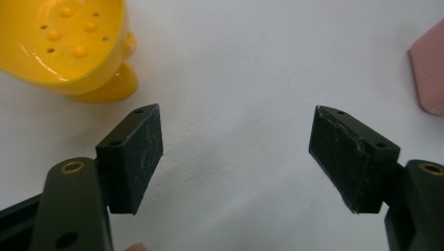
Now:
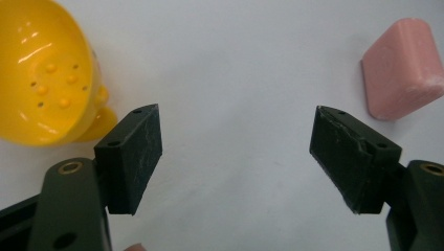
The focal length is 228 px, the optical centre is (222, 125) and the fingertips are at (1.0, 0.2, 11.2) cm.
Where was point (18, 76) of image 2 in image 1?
[26, 16]
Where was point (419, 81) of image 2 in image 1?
out of view
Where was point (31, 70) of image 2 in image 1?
[43, 12]
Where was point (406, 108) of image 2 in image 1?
out of view
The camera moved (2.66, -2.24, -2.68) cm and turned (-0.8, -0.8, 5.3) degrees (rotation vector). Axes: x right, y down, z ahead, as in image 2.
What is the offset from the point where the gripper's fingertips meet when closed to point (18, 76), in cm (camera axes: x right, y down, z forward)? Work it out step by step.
Match in image 1: (26, 16)
Lens distortion: small
Corrected for the turn = (26, 16) rotated by (0.8, 0.8, -5.3) degrees = (21, 32)
Disparity in y = 32 - 76 = -44 px
Pixels from centre = 32 - 125 = -93 px
Depth = (focal length × move down - pixels from centre × move ahead) / disparity = (228 × (-2.24) - (-93) × (-2.68)) / (-44) = (-510.72 - 249.24) / (-44) = -759.96 / (-44) = 17.3 cm
Right of the camera = (x - centre x) × depth / focal length = (18 - 222) × 17.3 / 228 = -15.5 cm
Down from the camera = (y - centre y) × depth / focal length = (76 - 125) × 17.3 / 228 = -3.7 cm
From the fingertips = (right, down, depth) - fingertips = (-15.5, -3.7, 17.3) - (1.0, 0.2, 11.2) = (-16.5, -3.9, 6.1) cm
Would the fingertips close on that exact spot? no
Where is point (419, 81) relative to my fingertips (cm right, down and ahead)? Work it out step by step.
Match in image 1: out of view, so can't triangulate
Estimated depth ≈ 16.6 cm
Right of the camera ≈ 14.5 cm
Down from the camera ≈ -3.3 cm
From the fingertips = (right, down, depth) - fingertips = (14.5, -3.3, 16.6) - (1.0, 0.2, 11.2) = (13.5, -3.5, 5.4) cm
Would the fingertips close on that exact spot? no
